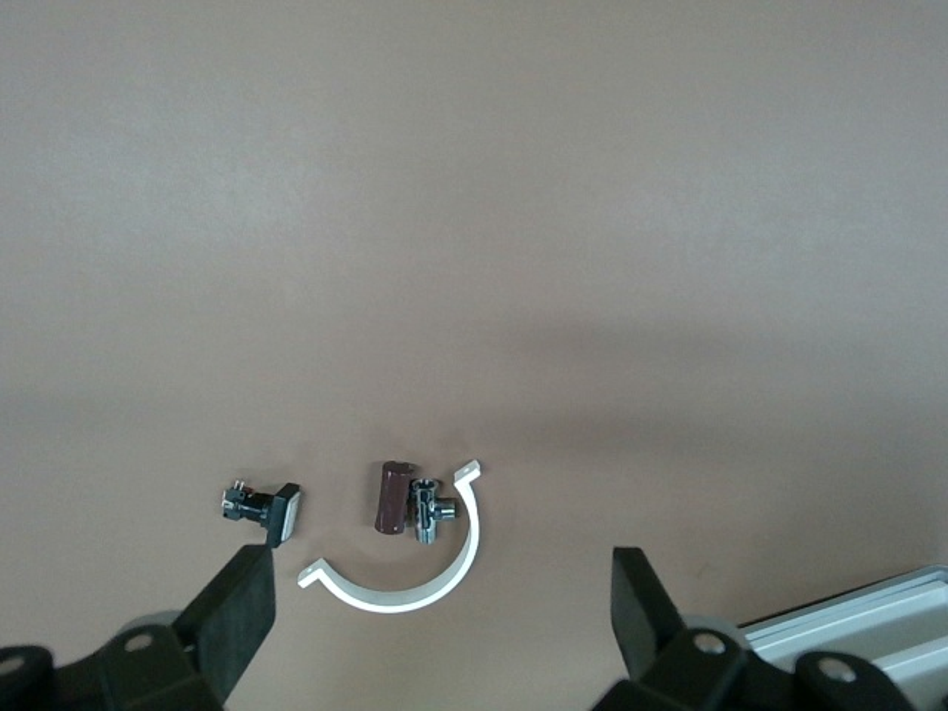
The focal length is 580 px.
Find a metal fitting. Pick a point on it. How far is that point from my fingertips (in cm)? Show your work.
Where the fingertips would meet: pixel (442, 578), depth ~ 16.4 cm
Metal fitting: pixel (427, 510), depth ~ 52.9 cm
Ahead = object depth - fingertip depth = 52.9 - 16.4 = 36.5 cm
Right of the fingertips ~ -3.7 cm
Down from the fingertips ~ 7.4 cm
Straight-line distance = sqrt(ahead**2 + right**2 + down**2) = sqrt(36.5**2 + (-3.7)**2 + 7.4**2) = 37.4 cm
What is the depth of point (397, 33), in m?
0.466
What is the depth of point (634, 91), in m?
0.496
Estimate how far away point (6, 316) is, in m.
0.473
